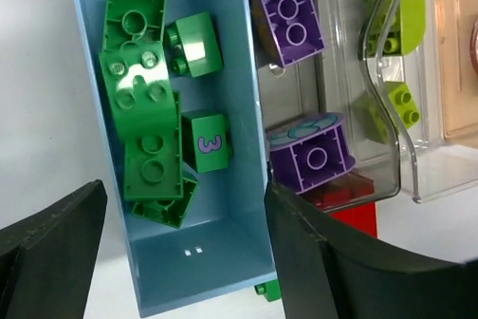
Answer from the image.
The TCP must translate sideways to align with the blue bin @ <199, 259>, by 0.6 cm right.
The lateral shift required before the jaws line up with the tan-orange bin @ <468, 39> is 21.6 cm right.
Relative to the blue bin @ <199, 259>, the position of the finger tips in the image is higher.
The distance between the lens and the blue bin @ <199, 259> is 21.1 cm.
